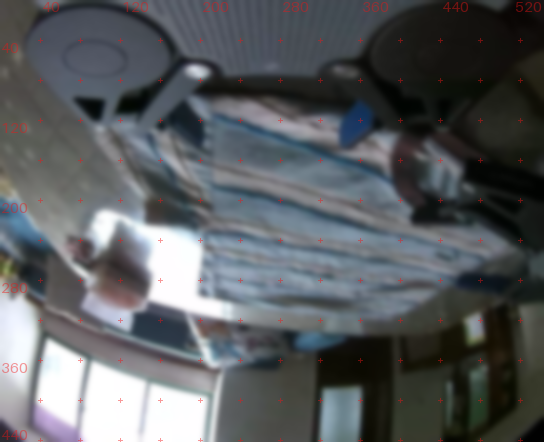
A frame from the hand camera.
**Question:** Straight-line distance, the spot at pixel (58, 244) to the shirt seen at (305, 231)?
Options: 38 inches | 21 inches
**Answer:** 21 inches

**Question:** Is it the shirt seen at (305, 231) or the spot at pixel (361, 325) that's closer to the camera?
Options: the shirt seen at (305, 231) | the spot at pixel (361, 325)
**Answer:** the shirt seen at (305, 231)

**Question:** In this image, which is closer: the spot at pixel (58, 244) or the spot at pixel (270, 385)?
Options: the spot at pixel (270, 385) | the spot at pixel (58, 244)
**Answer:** the spot at pixel (58, 244)

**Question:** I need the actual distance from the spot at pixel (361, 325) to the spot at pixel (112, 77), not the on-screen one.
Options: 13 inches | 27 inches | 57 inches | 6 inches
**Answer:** 27 inches

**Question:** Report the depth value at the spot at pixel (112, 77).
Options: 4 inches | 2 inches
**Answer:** 2 inches

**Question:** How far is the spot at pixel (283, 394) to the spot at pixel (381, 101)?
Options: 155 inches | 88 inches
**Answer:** 88 inches

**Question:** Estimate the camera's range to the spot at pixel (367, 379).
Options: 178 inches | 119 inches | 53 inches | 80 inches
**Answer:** 80 inches

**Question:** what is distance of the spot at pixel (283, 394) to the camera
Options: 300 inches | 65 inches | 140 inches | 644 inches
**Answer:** 65 inches

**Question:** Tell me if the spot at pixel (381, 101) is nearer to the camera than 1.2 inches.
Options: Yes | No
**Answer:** No

